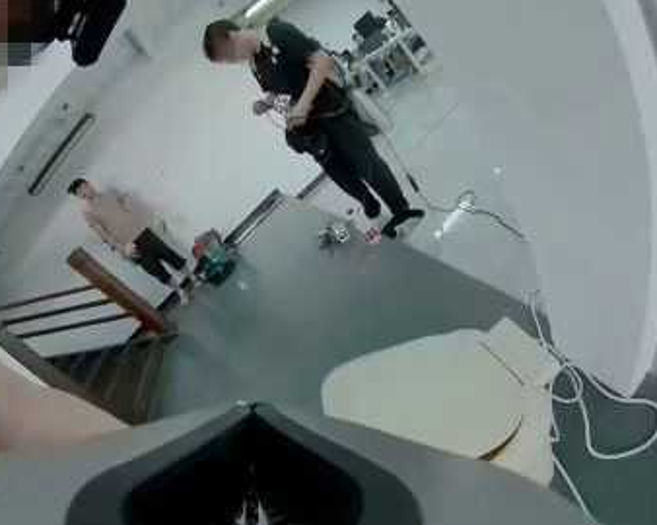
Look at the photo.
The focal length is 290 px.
the surface at (218, 69) distance from viewpoint (m) ... 3.15
the surface at (47, 372) depth (m) ... 1.20
which farther the surface at (41, 230) or the surface at (275, 292) ... surface at (41, 230)
distance between the surface at (218, 69) and the surface at (103, 154) (m) ... 1.83
viewer distance to the surface at (438, 183) (m) ... 2.13
